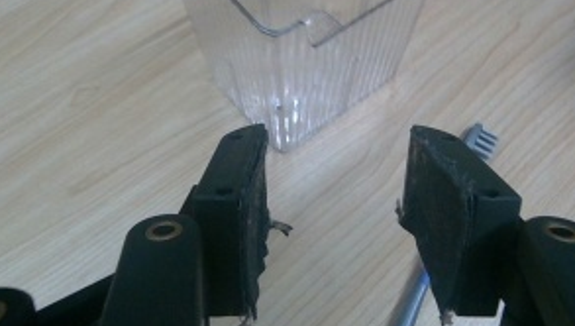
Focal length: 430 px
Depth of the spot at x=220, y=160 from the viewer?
Roughly 9.0 centimetres.
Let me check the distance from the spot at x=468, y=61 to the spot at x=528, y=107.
Roughly 4.9 centimetres.
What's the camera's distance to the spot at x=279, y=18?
Roughly 28.7 centimetres.
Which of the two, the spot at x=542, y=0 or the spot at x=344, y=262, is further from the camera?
The spot at x=542, y=0.
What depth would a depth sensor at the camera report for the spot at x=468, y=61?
Roughly 28.6 centimetres.
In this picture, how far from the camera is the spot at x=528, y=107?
Roughly 26.9 centimetres.
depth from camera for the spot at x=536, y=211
Roughly 23.7 centimetres.
